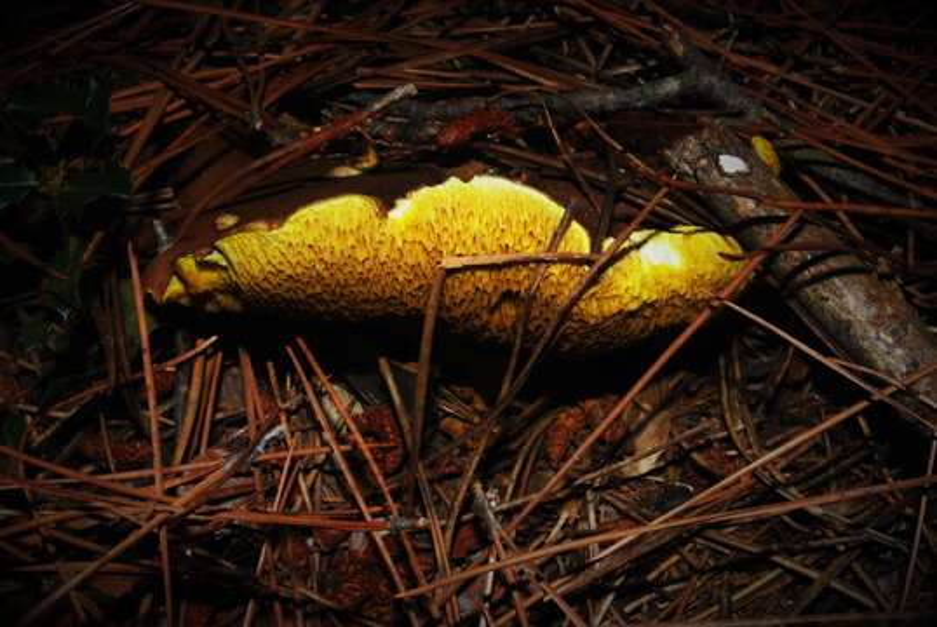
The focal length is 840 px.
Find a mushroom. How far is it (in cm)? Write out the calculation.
Pixel: (436, 229)
Opposite edges: (159, 260), (734, 270)
Size in the image = sqrt((734 - 159)^2 + (270 - 260)^2) = 575 px
Actual size ≈ 10.1 cm
Depth = focal length * actual size / size in the image = 840 * 10.1 / 575 = 14.8 cm
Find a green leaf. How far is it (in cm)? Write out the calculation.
Pixel: (98, 185)
Opposite edges: (61, 190), (129, 180)
Size in the image = sqrt((129 - 61)^2 + (190 - 180)^2) = 69 px
Actual size ≈ 1.3 cm
Depth = focal length * actual size / size in the image = 840 * 1.3 / 69 = 15.8 cm
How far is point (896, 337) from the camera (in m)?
0.16
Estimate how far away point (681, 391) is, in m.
0.20
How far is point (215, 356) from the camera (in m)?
0.19
